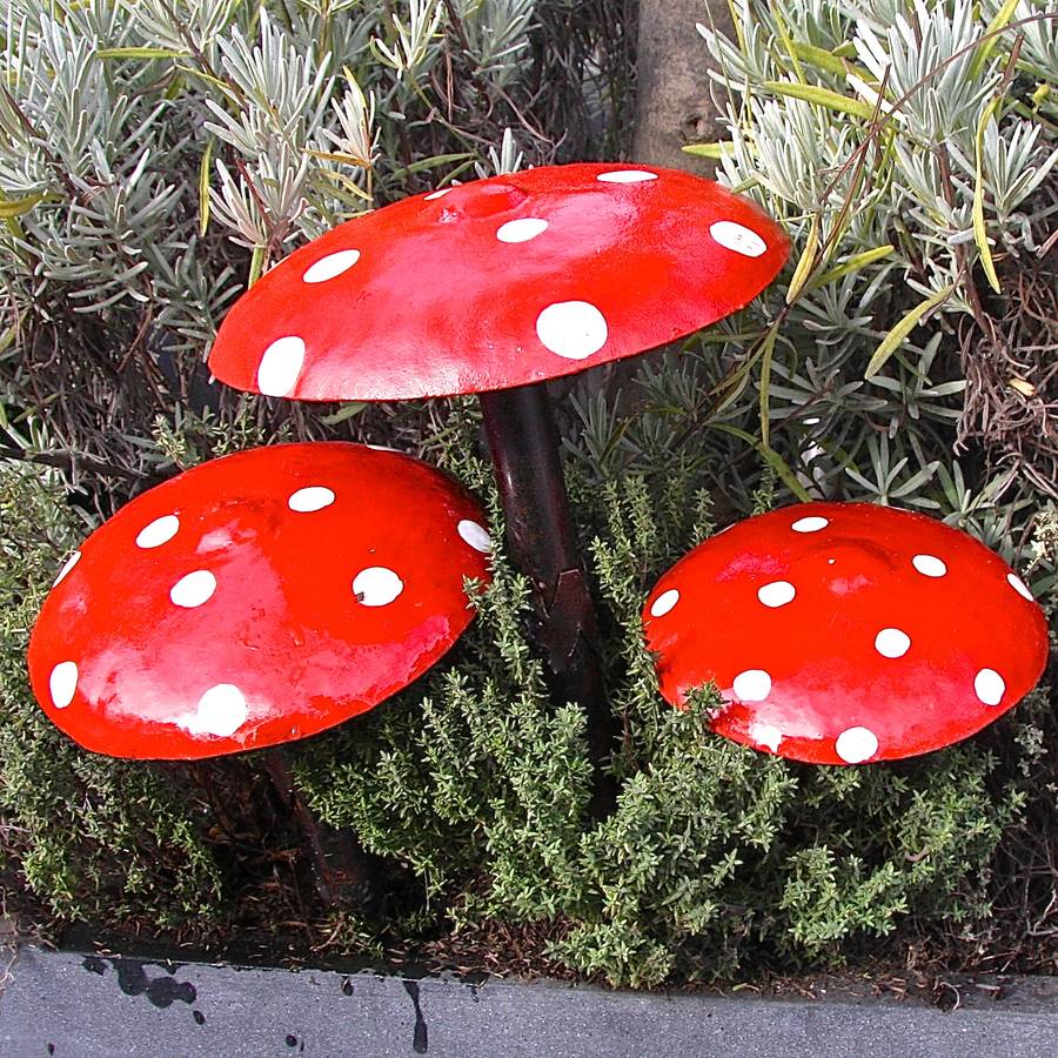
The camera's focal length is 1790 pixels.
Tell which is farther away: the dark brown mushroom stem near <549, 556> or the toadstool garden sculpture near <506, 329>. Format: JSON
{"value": "dark brown mushroom stem"}

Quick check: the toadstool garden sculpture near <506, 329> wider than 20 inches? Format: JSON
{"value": false}

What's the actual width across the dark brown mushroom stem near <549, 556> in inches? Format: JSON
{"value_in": 1.5}

